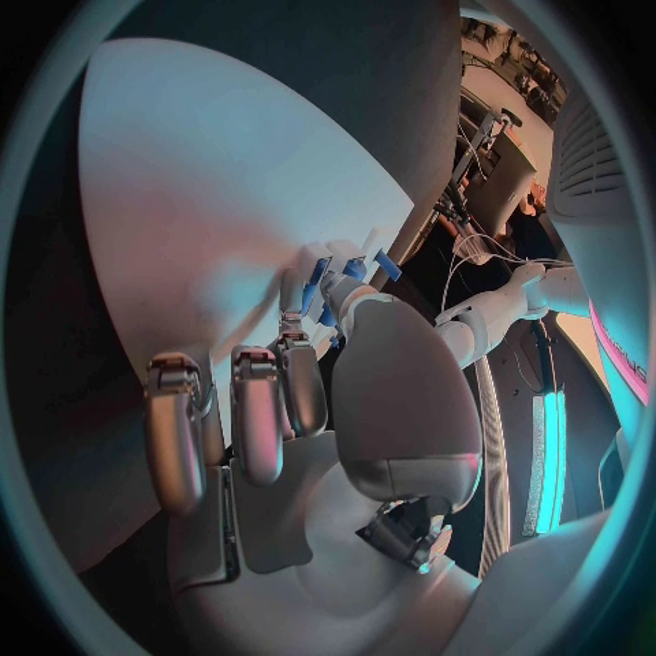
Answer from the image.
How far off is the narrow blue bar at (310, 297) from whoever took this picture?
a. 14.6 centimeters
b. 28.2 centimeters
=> a
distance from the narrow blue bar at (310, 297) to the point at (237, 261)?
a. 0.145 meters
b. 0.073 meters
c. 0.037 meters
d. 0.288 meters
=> b
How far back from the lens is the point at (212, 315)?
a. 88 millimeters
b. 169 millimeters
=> a
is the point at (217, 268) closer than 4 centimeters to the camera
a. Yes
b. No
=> b
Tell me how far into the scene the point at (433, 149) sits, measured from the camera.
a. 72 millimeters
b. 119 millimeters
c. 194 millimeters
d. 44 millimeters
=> c
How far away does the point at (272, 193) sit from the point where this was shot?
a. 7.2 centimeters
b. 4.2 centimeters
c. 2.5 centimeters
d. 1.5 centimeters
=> a
